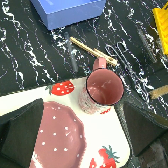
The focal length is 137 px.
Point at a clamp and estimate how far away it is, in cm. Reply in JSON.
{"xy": [94, 52], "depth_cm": 45.1}
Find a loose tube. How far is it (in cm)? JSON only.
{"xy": [71, 52], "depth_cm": 44.5}
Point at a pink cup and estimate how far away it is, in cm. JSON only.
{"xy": [103, 88], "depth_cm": 37.8}
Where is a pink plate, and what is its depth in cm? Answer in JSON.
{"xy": [61, 137], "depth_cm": 33.8}
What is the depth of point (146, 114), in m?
0.102
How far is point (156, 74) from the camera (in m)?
0.482
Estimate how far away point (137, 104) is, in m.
0.425
